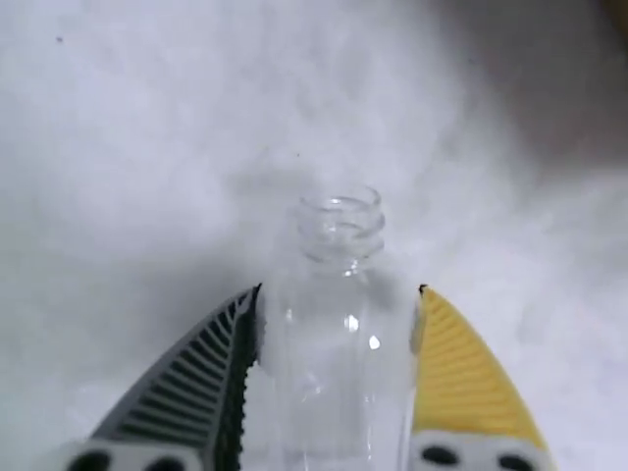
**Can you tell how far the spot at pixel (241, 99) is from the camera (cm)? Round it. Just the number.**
11

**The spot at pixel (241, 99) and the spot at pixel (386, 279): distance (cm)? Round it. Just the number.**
6

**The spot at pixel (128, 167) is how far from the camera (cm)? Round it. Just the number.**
12

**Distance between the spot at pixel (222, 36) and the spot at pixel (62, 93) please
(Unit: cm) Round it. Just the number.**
4

